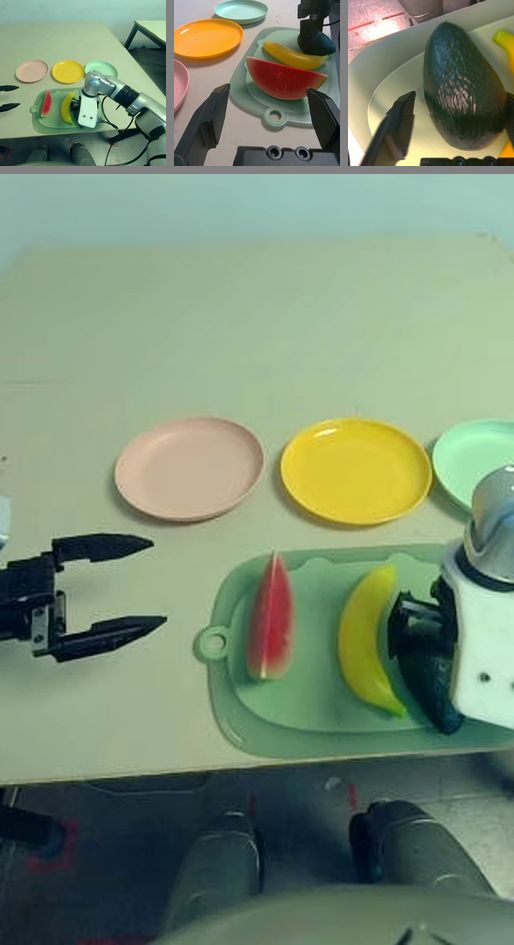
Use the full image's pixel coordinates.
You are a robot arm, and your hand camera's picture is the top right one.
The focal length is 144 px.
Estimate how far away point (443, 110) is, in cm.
9.4
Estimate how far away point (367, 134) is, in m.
0.160
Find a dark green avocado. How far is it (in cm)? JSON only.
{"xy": [462, 102], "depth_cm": 9.1}
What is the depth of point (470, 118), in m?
0.092
